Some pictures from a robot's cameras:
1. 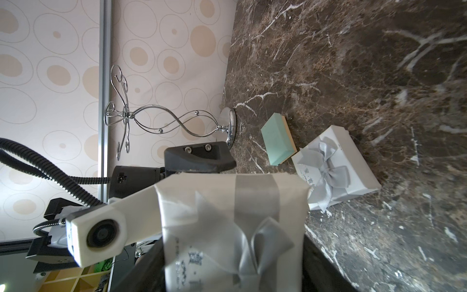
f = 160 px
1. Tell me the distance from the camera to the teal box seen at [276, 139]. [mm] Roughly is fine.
297
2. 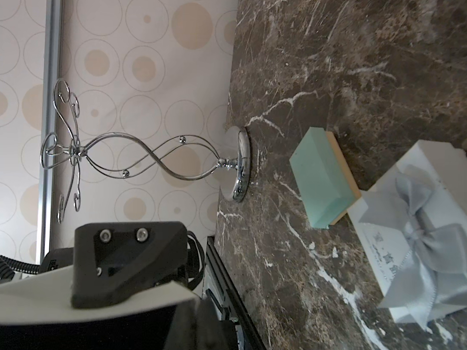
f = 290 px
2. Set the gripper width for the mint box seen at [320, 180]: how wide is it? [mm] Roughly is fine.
52
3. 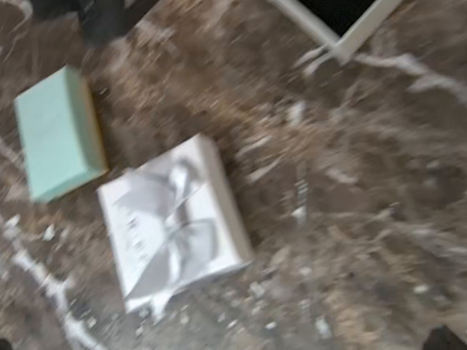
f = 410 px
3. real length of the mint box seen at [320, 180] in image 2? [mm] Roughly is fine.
83
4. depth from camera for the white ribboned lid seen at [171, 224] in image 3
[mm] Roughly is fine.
236
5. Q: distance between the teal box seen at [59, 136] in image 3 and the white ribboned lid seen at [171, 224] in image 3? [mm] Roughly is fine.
114
